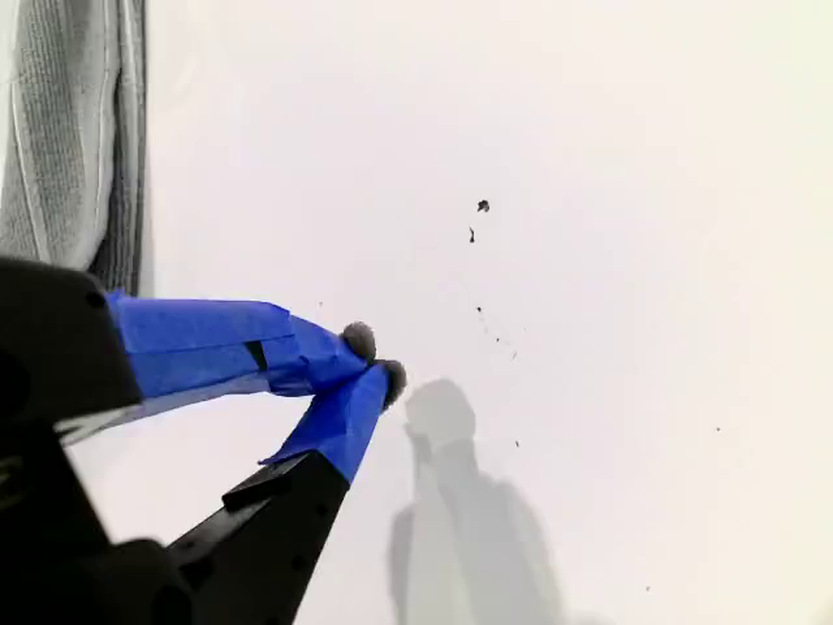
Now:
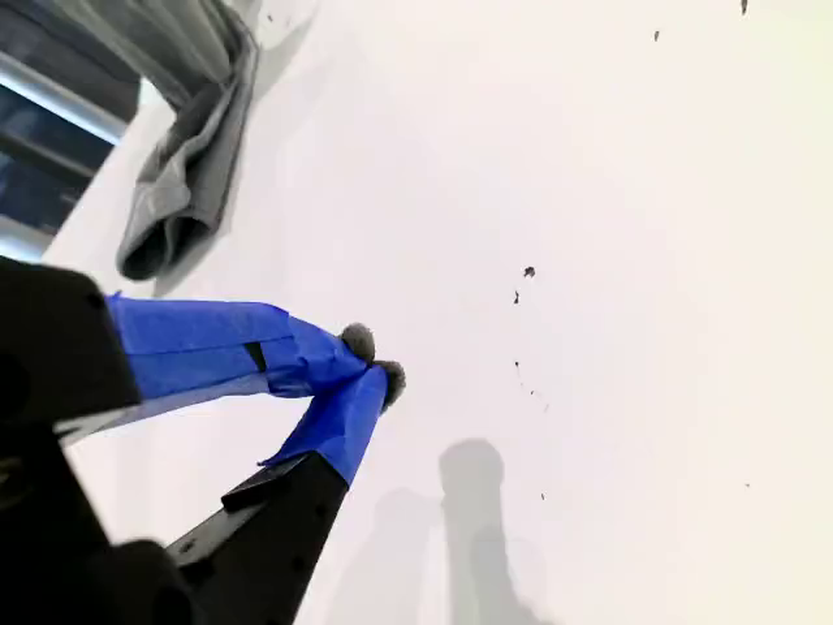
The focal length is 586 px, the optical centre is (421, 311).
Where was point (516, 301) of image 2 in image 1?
[471, 239]
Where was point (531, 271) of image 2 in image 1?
[485, 205]
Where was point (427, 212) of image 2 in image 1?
[361, 134]
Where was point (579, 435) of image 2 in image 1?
[550, 381]
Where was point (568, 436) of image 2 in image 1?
[538, 383]
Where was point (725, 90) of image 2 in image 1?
out of view
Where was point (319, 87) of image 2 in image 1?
out of view
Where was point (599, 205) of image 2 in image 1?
[555, 124]
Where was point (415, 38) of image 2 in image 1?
out of view
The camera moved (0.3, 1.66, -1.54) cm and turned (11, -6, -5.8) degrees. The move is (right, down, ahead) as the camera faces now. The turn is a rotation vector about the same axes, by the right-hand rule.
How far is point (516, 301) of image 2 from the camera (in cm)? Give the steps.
Same point in image 1: (471, 239)
Lens distortion: small
Without the rotation = (471, 239) rotated by (-11, 6, 5.8) degrees = (535, 360)
Parallax in y = 360 - 301 = 59 px
Pixels from centre = 360 - 311 = 49 px
Depth = (focal length · move down - pixels from centre · move ahead) / parallax = (586 · 1.66 - 49 · (-1.54)) / 59 = (972.76 - (-75.46)) / 59 = 1048.22 / 59 = 17.8 cm
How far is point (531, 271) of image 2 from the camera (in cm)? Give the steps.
Same point in image 1: (485, 205)
Lens distortion: small
Without the rotation = (485, 205) rotated by (-11, 6, 5.8) degrees = (551, 328)
Parallax in y = 328 - 271 = 57 px
Pixels from centre = 328 - 311 = 17 px
Depth = (focal length · move down - pixels from centre · move ahead) / parallax = (586 · 1.66 - 17 · (-1.54)) / 57 = (972.76 - (-26.18)) / 57 = 998.94 / 57 = 17.5 cm
